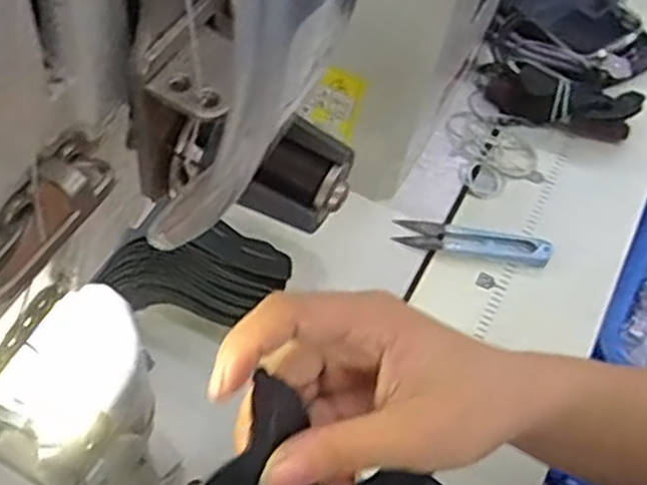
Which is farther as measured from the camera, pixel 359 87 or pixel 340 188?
pixel 359 87

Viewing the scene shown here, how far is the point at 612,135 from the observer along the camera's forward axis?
56.5 cm

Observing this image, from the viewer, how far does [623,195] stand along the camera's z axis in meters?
0.551

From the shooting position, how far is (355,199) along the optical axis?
51.5cm

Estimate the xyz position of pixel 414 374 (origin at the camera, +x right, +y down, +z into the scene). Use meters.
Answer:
(0.032, 0.046, 0.266)

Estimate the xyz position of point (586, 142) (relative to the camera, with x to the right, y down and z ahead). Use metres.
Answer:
(0.194, -0.074, 0.564)

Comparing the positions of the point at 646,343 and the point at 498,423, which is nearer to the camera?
the point at 498,423

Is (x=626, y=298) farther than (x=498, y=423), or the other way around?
(x=626, y=298)

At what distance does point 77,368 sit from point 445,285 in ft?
0.970

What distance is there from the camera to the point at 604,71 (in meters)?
0.581

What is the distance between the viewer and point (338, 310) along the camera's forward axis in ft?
0.865

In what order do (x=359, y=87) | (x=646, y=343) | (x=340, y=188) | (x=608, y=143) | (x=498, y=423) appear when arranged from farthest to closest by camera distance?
(x=646, y=343) > (x=608, y=143) > (x=359, y=87) > (x=498, y=423) > (x=340, y=188)

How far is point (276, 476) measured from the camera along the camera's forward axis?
0.258 m

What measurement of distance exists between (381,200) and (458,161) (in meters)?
0.069

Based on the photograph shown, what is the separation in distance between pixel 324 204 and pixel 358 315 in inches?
5.09

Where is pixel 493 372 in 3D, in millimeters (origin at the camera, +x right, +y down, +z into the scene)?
(62, 47, 278)

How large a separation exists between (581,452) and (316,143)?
0.243m

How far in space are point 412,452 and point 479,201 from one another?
30.1cm

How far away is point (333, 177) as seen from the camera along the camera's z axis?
5.51 inches

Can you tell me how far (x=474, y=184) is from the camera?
0.537 metres

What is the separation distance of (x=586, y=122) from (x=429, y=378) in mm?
359

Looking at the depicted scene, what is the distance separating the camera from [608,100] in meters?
0.568

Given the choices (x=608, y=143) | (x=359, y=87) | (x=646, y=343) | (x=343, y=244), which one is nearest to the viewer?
(x=359, y=87)
